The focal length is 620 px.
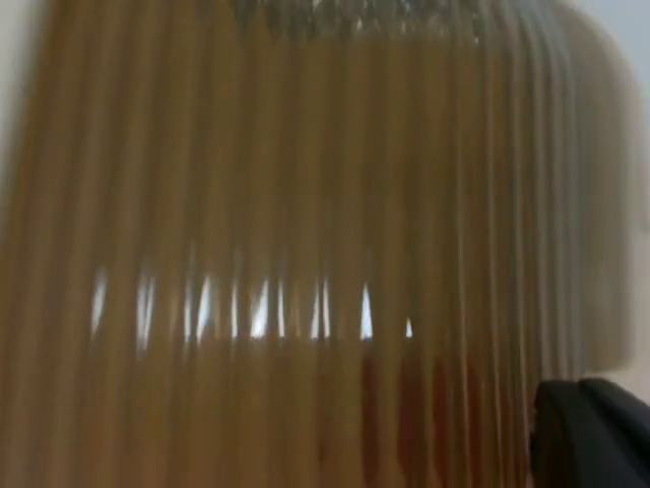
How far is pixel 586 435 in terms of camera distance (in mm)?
118

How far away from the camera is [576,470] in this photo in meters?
0.110

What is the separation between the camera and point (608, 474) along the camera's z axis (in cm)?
10.7

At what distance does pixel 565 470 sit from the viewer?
4.38 inches

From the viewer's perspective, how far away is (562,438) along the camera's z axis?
0.393 ft

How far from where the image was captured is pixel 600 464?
0.110 metres
